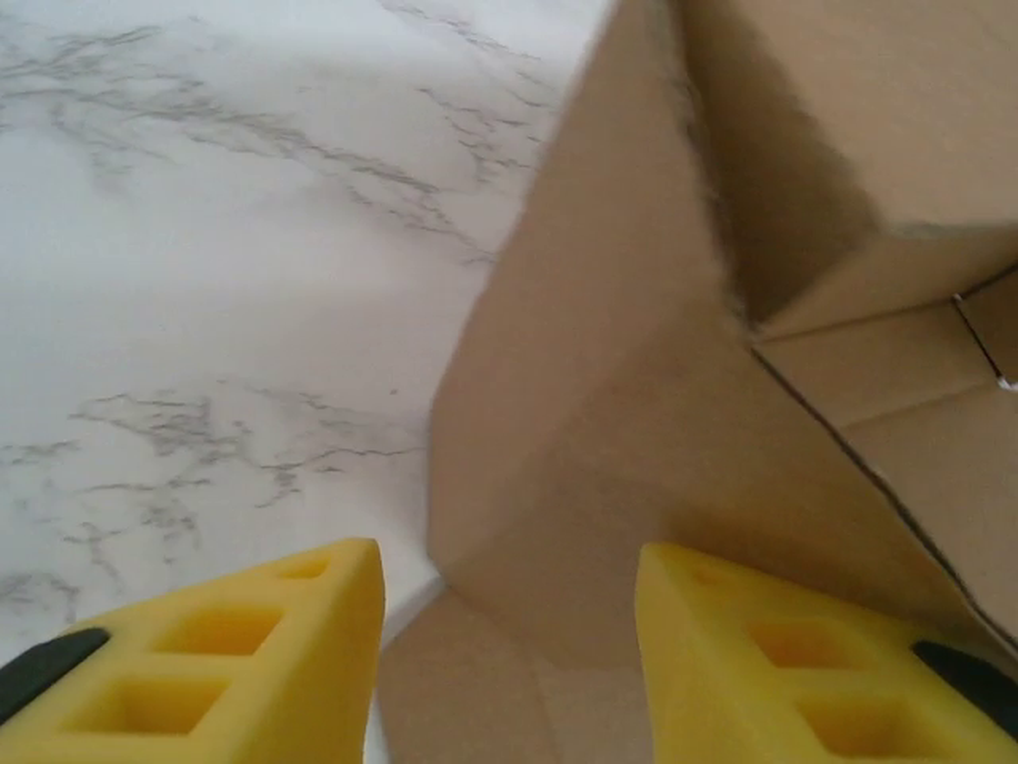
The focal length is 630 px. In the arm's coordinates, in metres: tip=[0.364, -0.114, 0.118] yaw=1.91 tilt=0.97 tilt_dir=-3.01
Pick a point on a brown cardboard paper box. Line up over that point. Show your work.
Brown cardboard paper box: pixel (821, 438)
Going straight down, the gripper lands at: (413, 616)
Error right in the picture ≈ 0.024 m
Error up in the picture ≈ 0.010 m
Picture right, in the arm's axes = (cos(yaw), sin(yaw)) = (cos(1.91), sin(1.91)) = (-0.333, 0.943)
Picture up, in the arm's axes = (-sin(yaw), cos(yaw)) = (-0.943, -0.333)
Move = error right × picture right + error up × picture up = 0.024 × (-0.333, 0.943) + 0.010 × (-0.943, -0.333) = (-0.017, 0.019) m
New position = tip + move = (0.364, -0.114) + (-0.017, 0.019) = (0.347, -0.095) m
Length of the move = √((-0.017)² + 0.019²) = 0.025 m
Lined up before the move (within 0.02 m)? 0.025 ≥ 0.02, so no
